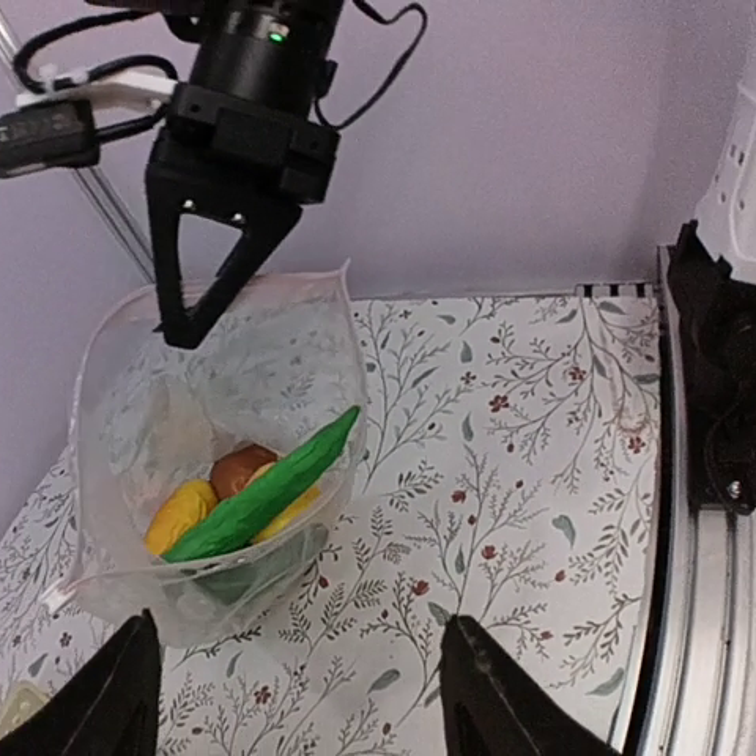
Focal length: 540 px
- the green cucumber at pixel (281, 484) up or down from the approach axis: down
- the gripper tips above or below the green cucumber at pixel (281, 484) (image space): below
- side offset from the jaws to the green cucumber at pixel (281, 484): left 0.009 m
